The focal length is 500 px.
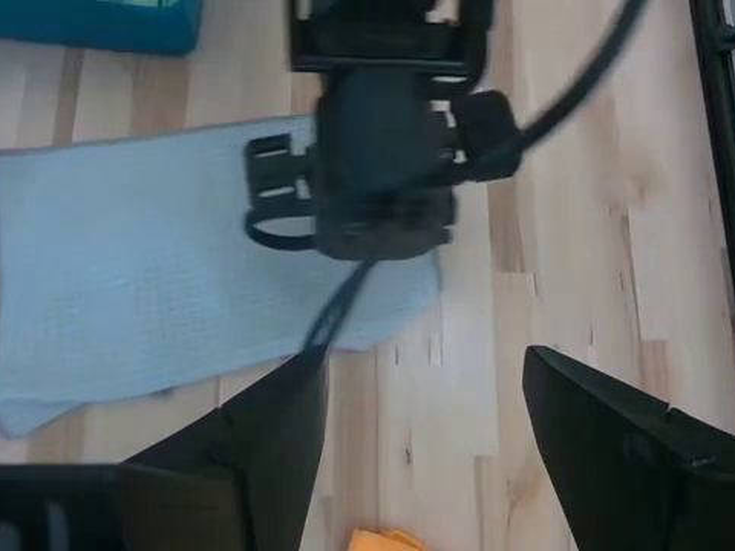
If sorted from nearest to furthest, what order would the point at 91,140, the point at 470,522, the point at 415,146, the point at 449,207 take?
the point at 415,146 < the point at 449,207 < the point at 470,522 < the point at 91,140

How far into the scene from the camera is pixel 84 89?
42.5 cm

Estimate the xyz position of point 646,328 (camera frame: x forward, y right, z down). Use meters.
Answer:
(0.421, 0.242, 0.046)

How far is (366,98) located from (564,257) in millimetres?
292

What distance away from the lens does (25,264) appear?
389 millimetres

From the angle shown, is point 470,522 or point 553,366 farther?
point 470,522

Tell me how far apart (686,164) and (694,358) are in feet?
0.601

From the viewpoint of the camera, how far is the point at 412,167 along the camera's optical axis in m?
0.189

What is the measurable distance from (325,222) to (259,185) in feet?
0.420

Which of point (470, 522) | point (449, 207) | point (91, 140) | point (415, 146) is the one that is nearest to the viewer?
point (415, 146)

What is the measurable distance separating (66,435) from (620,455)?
402mm

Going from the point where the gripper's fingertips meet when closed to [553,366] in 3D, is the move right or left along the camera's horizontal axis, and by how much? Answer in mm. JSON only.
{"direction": "right", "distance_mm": 21}

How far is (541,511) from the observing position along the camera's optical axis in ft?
1.248

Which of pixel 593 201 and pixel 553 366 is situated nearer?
pixel 553 366

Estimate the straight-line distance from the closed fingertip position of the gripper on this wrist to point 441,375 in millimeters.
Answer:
299

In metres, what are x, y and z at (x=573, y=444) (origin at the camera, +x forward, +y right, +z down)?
(0.083, 0.035, 0.029)

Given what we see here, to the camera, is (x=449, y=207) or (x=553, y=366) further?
(x=449, y=207)

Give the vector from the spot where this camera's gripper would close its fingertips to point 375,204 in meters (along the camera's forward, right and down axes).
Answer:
(0.088, -0.010, -0.047)

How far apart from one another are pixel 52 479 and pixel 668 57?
600mm

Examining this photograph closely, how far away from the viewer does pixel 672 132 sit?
1.528 ft

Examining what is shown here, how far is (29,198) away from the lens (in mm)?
401

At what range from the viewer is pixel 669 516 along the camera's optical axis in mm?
60

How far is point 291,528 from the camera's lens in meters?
0.079

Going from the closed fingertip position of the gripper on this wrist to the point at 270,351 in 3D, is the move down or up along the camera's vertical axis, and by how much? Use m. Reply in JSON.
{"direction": "down", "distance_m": 0.040}

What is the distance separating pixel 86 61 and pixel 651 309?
53.5 centimetres

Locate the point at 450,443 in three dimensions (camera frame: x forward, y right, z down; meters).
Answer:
(0.386, 0.066, 0.132)

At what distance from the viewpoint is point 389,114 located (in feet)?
0.648
